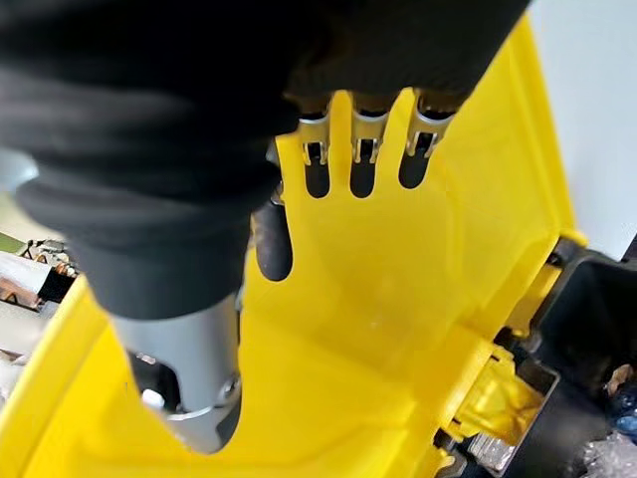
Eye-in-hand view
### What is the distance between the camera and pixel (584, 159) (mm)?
333 mm

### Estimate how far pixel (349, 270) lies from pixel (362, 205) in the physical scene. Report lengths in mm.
45 mm

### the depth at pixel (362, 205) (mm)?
192 mm

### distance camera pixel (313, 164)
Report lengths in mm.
155 mm

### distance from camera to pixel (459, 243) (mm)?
252 mm

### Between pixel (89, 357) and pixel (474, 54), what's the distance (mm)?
173 mm

